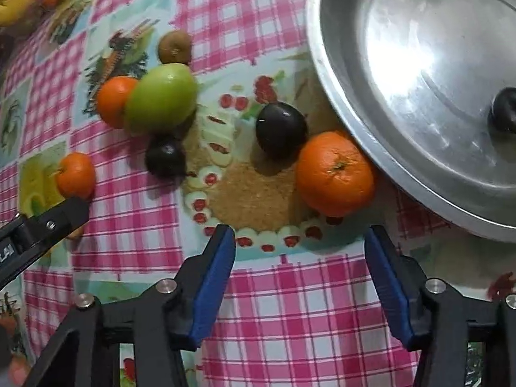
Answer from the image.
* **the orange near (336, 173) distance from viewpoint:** 118 millimeters
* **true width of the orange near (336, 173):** 33 millimeters
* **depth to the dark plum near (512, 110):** 118 millimeters
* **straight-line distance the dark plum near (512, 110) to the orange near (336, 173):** 101 millimeters
